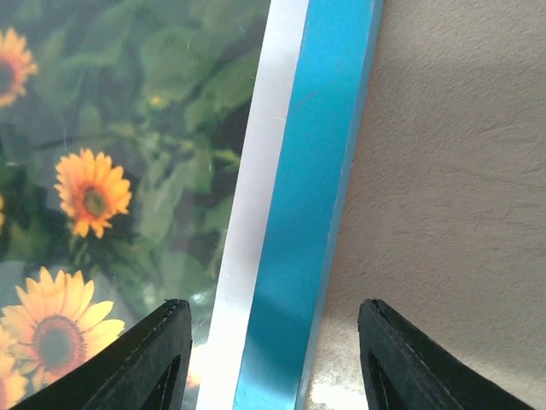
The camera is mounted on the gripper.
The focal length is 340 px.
How far does the camera sit from the spot at 426,71?
A) 0.06 metres B) 0.11 metres
-> B
How far does the camera sit from the spot at 438,69?
A) 0.11 metres B) 1.00 metres C) 0.23 metres D) 0.48 metres
-> A
How far does the camera sit from the spot at 344,53?
A) 0.20 metres B) 0.05 metres C) 0.02 metres D) 0.10 metres
-> D
How far does the camera sit from the spot at 184,172?
A) 0.05 metres B) 0.08 metres C) 0.14 metres D) 0.03 metres
-> C
How far does the camera sit from the spot at 206,379?
A) 0.04 metres B) 0.02 metres C) 0.07 metres D) 0.13 metres
-> D
How far does the camera sit from the spot at 188,48?
A) 0.64 metres B) 0.14 metres C) 0.30 metres D) 1.38 metres
-> B
